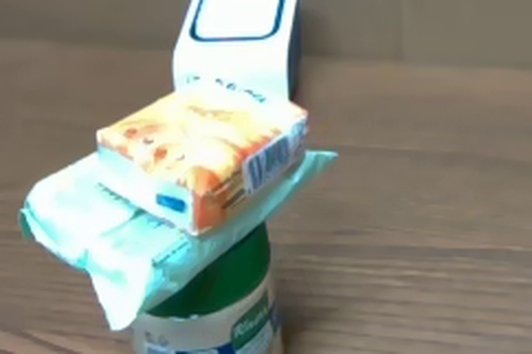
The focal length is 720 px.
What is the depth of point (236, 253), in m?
0.288
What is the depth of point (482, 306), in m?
0.362
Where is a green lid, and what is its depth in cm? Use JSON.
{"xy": [234, 273], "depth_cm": 28.9}
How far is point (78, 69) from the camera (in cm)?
69.3
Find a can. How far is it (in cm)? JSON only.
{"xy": [209, 350], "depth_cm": 29.3}
